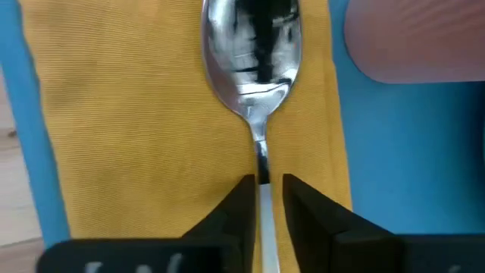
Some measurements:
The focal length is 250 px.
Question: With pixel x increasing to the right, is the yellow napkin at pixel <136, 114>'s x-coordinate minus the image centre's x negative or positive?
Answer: negative

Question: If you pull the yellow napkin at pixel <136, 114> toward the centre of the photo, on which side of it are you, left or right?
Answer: right

